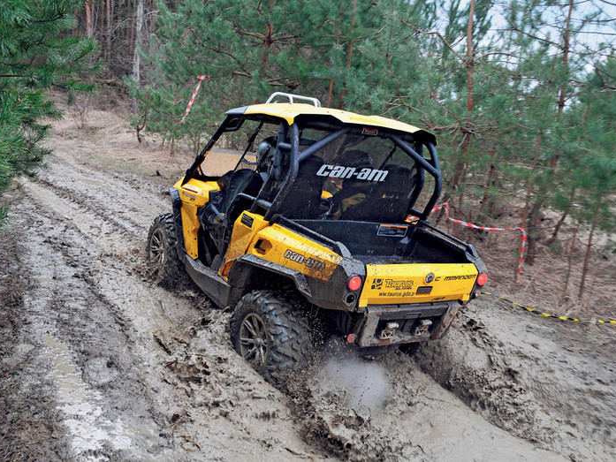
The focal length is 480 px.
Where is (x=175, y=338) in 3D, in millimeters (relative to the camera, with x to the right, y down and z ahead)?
(-1158, 942, 4185)

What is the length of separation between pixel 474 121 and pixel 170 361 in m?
4.91

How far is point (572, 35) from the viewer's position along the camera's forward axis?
6.19 metres

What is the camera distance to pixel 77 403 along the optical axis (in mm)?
3115

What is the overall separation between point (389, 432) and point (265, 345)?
3.40 feet

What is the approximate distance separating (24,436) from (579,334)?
514 cm

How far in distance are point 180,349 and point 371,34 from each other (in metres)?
5.78

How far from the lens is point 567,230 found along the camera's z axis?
6.87m

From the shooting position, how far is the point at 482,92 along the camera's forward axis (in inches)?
253

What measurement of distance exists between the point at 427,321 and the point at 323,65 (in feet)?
19.7

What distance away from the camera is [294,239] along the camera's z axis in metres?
3.49

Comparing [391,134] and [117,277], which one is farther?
[117,277]

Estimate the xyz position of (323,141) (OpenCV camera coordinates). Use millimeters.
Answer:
(120, -677, 3663)

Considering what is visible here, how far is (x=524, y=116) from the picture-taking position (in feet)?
20.2

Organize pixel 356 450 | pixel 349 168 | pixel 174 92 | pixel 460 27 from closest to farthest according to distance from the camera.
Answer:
pixel 356 450 → pixel 349 168 → pixel 460 27 → pixel 174 92

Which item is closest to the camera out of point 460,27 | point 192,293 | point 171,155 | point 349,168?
point 349,168

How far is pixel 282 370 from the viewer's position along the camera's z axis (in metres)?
3.42

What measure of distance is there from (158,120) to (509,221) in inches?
372

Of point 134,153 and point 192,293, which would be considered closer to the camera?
point 192,293

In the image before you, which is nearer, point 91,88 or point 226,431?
point 226,431

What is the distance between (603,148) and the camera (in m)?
5.19

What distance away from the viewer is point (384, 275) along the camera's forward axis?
3185mm

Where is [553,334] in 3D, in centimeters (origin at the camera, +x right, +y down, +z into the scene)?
(257, 108, 512)
